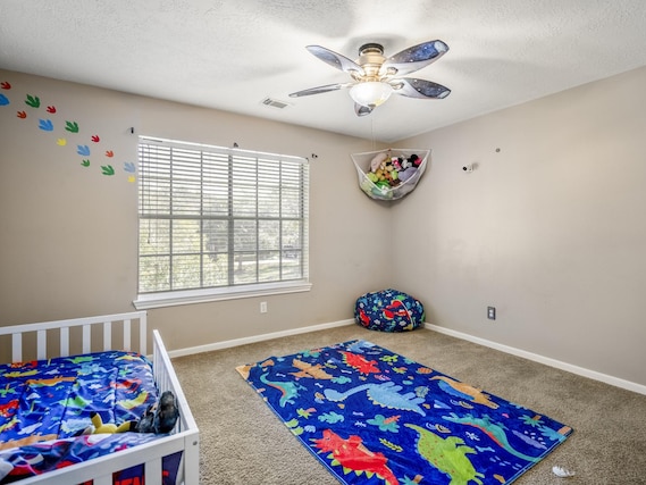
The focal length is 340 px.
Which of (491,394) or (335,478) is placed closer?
(335,478)

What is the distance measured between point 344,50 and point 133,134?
2.00 meters

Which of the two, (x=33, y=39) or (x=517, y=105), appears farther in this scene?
(x=517, y=105)

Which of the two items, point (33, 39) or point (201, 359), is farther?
point (201, 359)

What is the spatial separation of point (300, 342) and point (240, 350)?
0.64 metres

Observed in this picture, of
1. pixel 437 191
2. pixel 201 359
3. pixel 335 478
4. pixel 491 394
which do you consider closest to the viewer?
pixel 335 478

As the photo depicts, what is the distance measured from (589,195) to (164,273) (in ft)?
12.5

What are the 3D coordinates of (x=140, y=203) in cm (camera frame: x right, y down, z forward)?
(-166, -35, 312)

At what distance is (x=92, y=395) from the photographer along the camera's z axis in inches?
68.4

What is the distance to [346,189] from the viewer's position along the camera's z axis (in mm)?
4326

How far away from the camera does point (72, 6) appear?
1.87 metres

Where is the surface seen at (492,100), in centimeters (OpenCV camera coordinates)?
(159, -133, 318)

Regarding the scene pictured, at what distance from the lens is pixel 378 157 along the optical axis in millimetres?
4323

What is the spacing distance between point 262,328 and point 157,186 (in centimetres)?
180

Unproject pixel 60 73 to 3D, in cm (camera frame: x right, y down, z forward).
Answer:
(-202, -130, 264)

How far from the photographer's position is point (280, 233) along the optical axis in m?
3.95

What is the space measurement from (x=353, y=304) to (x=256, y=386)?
6.70 ft

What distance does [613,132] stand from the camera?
266cm

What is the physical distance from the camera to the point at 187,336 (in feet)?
10.9

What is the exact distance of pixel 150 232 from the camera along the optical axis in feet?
10.5

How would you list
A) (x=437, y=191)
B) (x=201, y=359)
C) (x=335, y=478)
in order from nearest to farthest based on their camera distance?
(x=335, y=478) → (x=201, y=359) → (x=437, y=191)

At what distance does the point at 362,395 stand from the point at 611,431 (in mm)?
1511

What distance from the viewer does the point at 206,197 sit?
3458 mm
